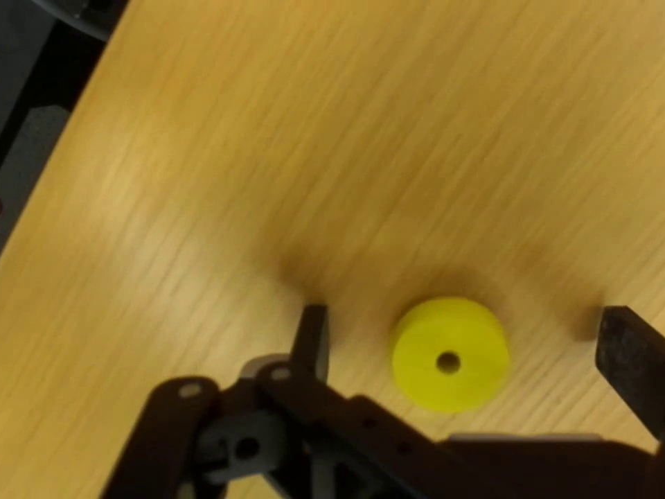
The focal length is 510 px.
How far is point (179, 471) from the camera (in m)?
0.085
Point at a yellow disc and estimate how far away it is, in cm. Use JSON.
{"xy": [449, 340], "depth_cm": 14.8}
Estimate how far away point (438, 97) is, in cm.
13.6
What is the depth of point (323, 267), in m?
0.152
